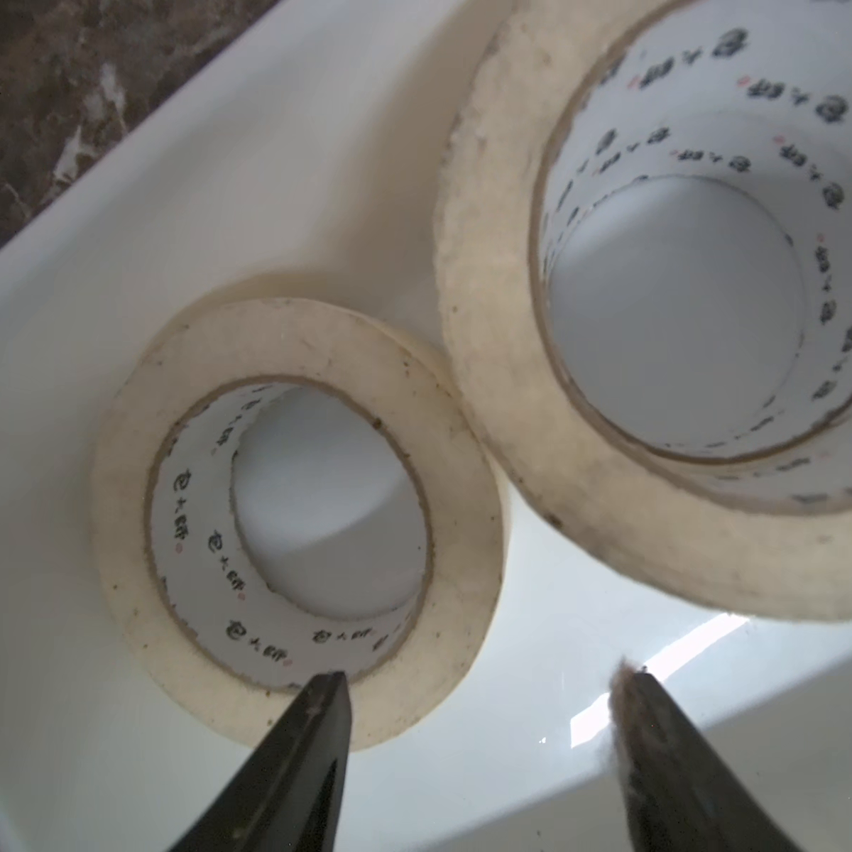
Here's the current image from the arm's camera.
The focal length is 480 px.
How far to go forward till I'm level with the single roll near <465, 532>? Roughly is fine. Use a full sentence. Along the gripper's pointing direction, the single roll near <465, 532> lies ahead of the fingertips by 3 cm.
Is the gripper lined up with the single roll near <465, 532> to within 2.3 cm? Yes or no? yes
